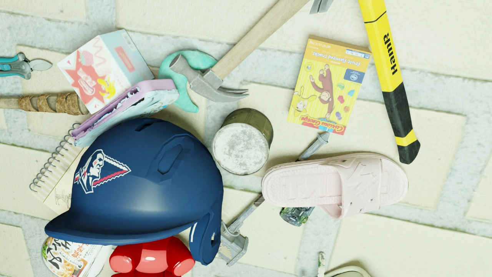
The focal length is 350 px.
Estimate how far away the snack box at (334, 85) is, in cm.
52.6
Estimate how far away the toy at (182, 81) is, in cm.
57.1
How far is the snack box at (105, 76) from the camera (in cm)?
56.4
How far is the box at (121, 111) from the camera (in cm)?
57.2
